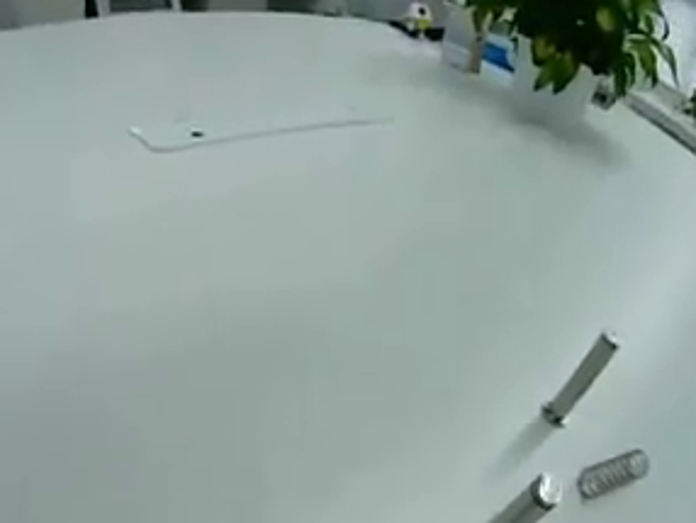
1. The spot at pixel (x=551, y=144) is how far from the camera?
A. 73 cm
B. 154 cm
A
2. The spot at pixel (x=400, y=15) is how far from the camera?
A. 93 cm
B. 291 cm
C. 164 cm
C
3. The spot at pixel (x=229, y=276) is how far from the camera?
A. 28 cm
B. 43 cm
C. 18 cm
A
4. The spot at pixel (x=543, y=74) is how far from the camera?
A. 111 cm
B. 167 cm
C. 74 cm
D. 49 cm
C
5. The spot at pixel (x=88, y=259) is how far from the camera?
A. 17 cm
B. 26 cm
B
